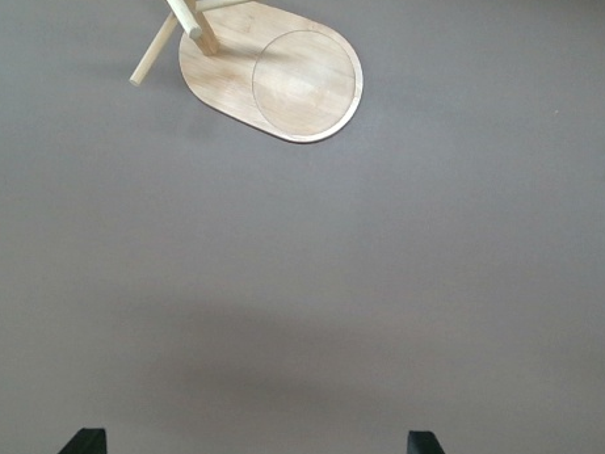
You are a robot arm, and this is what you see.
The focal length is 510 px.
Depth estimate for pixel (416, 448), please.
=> It's about 13.8 cm away.
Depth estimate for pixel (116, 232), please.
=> It's about 61.0 cm away.
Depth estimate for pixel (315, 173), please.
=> It's about 60.3 cm away.
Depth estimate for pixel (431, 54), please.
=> It's about 59.3 cm away.
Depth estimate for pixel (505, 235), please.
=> It's about 60.3 cm away.
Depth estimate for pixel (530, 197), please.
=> It's about 60.1 cm away.
